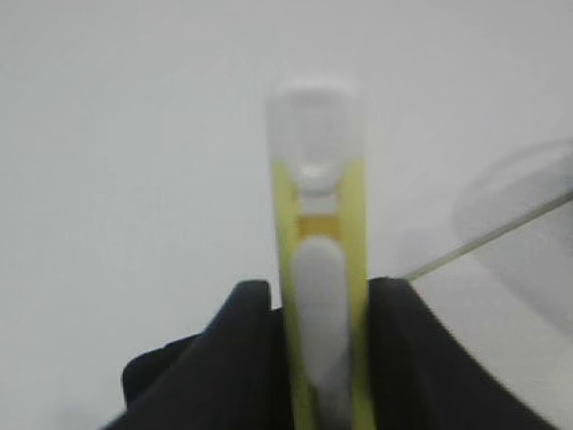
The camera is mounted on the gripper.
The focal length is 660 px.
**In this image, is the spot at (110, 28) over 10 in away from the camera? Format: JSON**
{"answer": true}

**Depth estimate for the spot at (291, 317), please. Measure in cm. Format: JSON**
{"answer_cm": 10.7}

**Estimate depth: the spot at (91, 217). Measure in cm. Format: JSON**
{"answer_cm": 36.9}

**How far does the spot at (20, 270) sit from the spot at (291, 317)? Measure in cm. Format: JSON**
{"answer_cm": 26.9}

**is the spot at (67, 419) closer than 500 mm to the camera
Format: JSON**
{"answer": true}

